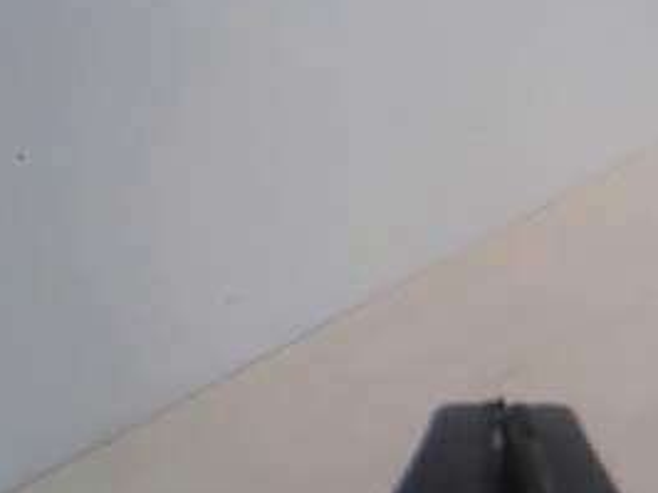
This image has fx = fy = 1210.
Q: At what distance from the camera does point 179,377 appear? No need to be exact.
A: approximately 71 cm
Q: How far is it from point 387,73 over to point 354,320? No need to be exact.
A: approximately 16 cm
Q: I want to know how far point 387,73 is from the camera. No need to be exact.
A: approximately 75 cm
